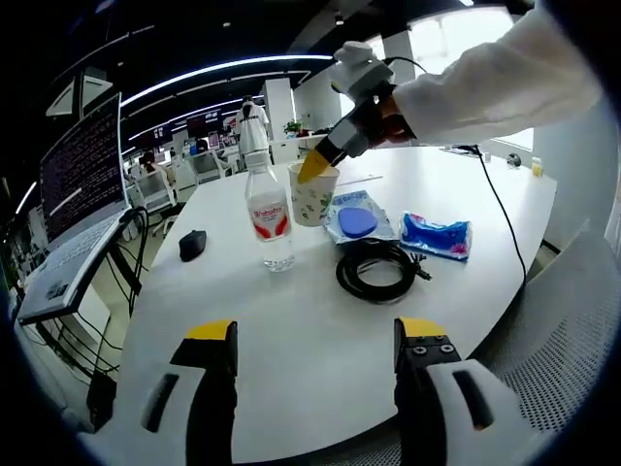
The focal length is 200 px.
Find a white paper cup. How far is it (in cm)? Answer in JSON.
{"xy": [311, 198], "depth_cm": 26.2}
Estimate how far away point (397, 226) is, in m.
0.387
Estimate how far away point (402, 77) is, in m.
2.329
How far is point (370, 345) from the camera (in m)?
0.187
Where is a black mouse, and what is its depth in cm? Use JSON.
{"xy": [192, 243], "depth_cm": 36.5}
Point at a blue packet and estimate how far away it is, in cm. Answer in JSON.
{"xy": [449, 242], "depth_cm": 30.5}
